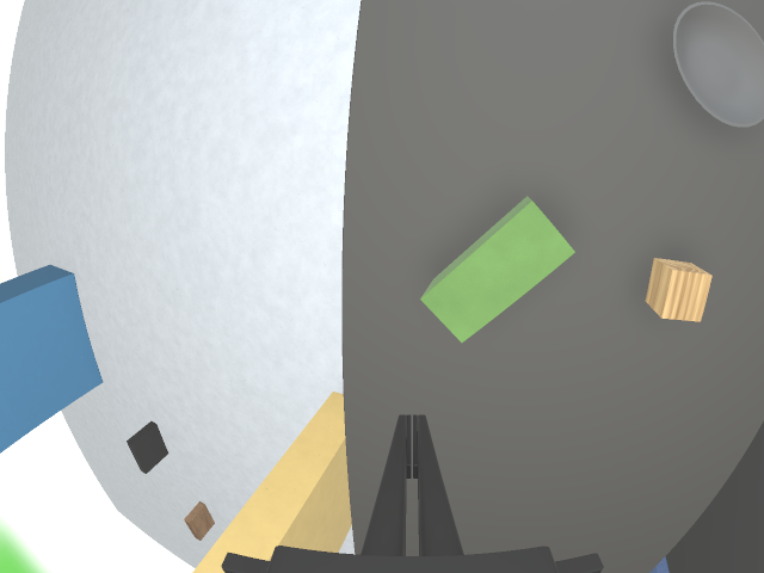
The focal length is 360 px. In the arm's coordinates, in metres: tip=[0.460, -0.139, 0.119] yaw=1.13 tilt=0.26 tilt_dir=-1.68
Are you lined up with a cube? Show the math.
Cube: pixel (678, 290)
Going straight down, the gripper lands at: (458, 301)
Error right in the image ≈ 0.193 m
Error up in the image ≈ 0.022 m
Image right, in the arm's axes = (cos(yaw), sin(yaw)) = (cos(1.13), sin(1.13)) = (0.427, 0.904)
Image up, in the arm's axes = (-sin(yaw), cos(yaw)) = (-0.904, 0.427)
Move = error right × image right + error up × image up = 0.193 × (0.427, 0.904) + 0.022 × (-0.904, 0.427) = (0.063, 0.184) m
Goal = tip + move = (0.460, -0.139) + (0.063, 0.184) = (0.523, 0.045) m
Distance to move = √(0.063² + 0.184²) = 0.194 m
Lined up (within 0.02 m)? 0.194 ≥ 0.02, so no
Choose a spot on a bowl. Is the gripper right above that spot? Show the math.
Bowl: pixel (725, 63)
Going straight down, the gripper lands at: (458, 301)
Error right in the image ≈ 0.254 m
Error up in the image ≈ 0.245 m
Image right, in the arm's axes = (cos(yaw), sin(yaw)) = (cos(1.13), sin(1.13)) = (0.427, 0.904)
Image up, in the arm's axes = (-sin(yaw), cos(yaw)) = (-0.904, 0.427)
Move = error right × image right + error up × image up = 0.254 × (0.427, 0.904) + 0.245 × (-0.904, 0.427) = (-0.113, 0.334) m
Goal = tip + move = (0.460, -0.139) + (-0.113, 0.334) = (0.347, 0.195) m
Distance to move = √((-0.113)² + 0.334²) = 0.353 m
Lined up (within 0.02 m)? 0.353 ≥ 0.02, so no
